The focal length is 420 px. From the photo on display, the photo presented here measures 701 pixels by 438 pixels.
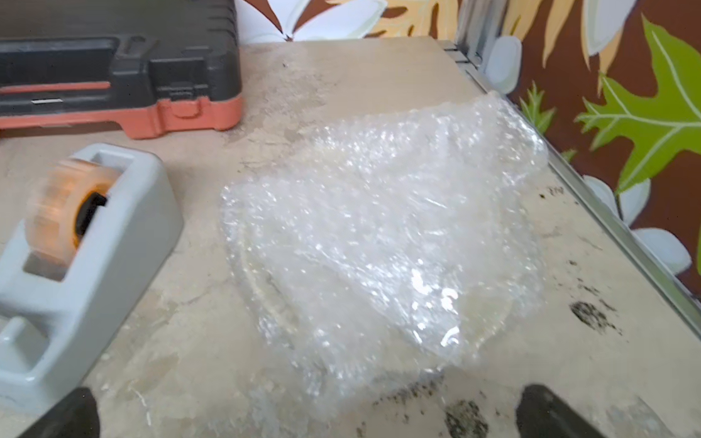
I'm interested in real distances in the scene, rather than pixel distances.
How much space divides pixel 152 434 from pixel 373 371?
0.10 m

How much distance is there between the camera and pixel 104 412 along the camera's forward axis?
17.9 cm

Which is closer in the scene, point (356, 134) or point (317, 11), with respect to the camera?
point (356, 134)

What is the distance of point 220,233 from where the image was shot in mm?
251

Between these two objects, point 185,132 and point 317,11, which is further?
point 317,11

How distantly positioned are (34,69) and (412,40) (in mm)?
373

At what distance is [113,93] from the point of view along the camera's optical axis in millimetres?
265

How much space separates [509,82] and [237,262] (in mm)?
419

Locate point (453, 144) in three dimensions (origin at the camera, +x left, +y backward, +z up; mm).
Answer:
(-56, -242, 40)

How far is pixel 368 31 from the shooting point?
482mm

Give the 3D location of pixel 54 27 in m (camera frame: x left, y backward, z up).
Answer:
(0.228, -0.289, 0.137)

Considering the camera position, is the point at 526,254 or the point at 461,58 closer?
the point at 526,254

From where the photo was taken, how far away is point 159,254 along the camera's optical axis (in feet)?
0.74

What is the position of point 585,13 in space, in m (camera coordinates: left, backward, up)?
(-0.208, -0.391, 0.175)

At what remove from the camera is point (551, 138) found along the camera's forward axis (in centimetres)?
45.4

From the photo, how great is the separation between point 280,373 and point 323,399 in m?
0.04

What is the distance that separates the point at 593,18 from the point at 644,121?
9.8cm

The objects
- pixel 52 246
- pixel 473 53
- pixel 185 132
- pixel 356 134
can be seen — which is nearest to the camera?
pixel 52 246

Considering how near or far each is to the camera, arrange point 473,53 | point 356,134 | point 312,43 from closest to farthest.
point 356,134, point 312,43, point 473,53

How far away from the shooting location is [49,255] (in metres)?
0.18

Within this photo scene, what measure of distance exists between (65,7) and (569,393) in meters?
0.43

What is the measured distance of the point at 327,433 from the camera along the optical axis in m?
0.19

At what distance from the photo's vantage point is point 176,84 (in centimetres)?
28.2
